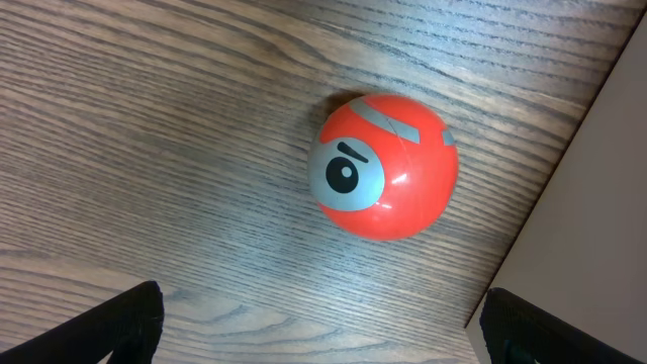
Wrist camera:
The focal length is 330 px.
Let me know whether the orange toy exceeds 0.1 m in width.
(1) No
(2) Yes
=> 1
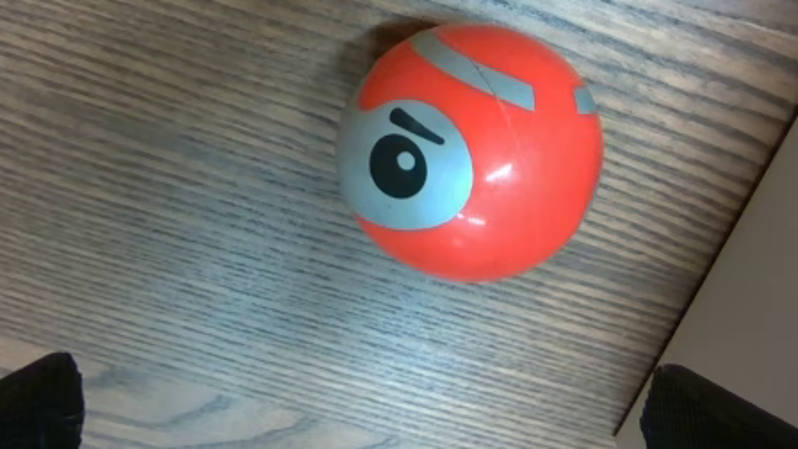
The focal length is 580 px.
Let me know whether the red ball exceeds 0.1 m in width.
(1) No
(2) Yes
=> 1
